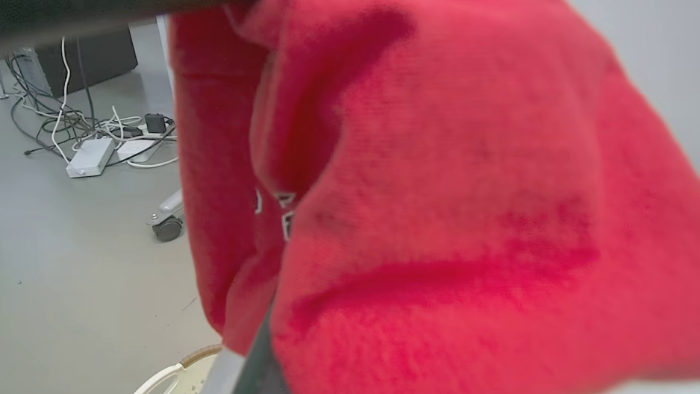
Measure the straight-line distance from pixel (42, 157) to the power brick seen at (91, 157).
197 mm

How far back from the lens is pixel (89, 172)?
1054 mm

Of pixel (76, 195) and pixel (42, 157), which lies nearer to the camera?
Pixel (76, 195)

